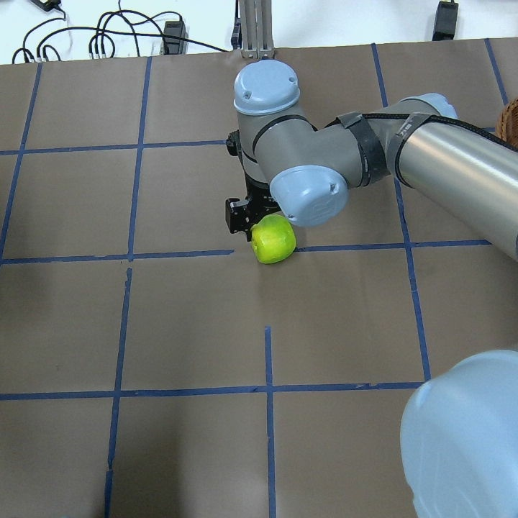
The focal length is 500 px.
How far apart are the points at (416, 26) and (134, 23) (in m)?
0.678
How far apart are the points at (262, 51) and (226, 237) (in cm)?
42.5
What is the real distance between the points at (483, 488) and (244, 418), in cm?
59.0
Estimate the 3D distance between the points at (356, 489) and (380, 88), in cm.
74.8
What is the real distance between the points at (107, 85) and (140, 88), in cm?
7.2
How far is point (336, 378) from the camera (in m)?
0.789
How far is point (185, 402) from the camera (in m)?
0.784
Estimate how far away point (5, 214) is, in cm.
94.7
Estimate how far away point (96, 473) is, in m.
0.749
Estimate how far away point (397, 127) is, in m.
0.536
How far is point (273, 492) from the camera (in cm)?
72.1
